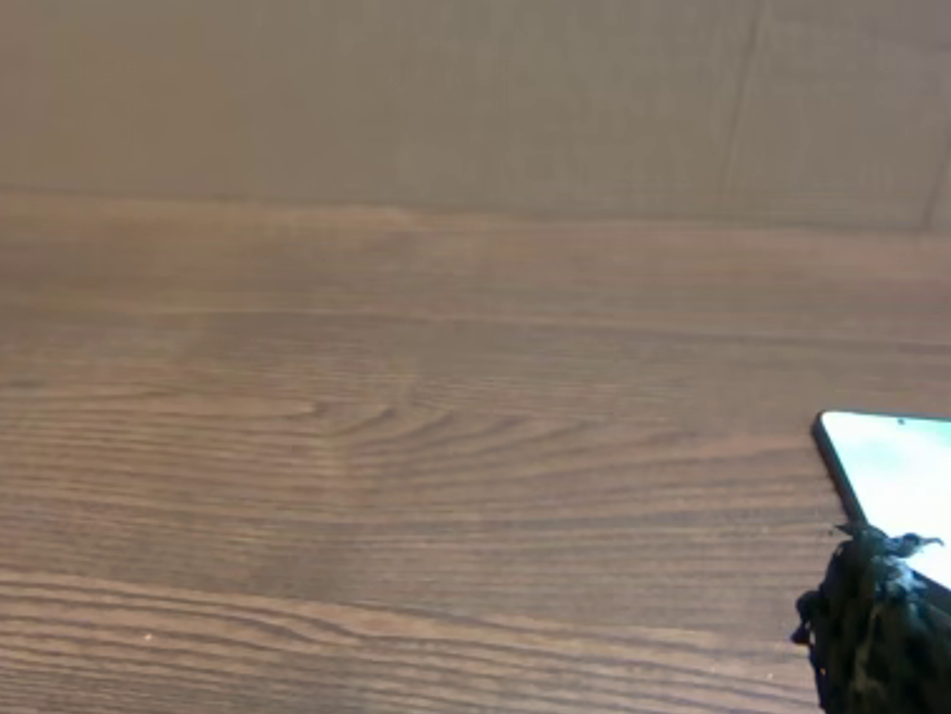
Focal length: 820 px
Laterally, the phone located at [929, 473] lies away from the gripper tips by 9.3 in to the right.
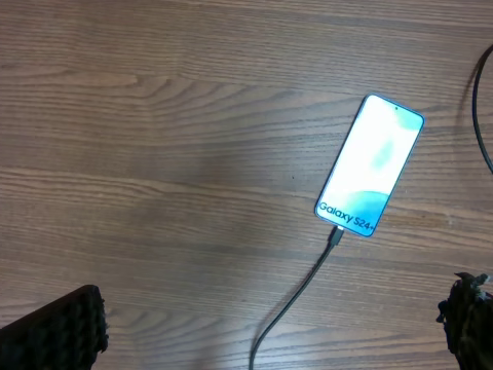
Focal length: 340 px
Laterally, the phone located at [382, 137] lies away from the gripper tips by 5.4 in to the right.
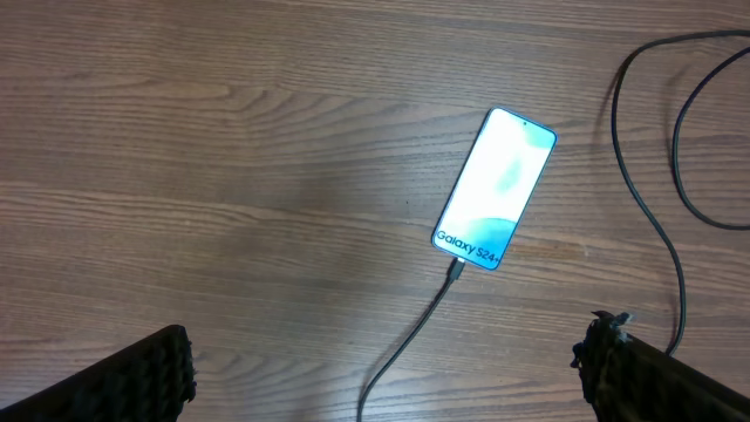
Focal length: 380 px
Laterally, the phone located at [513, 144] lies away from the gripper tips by 5.5 in to the right.
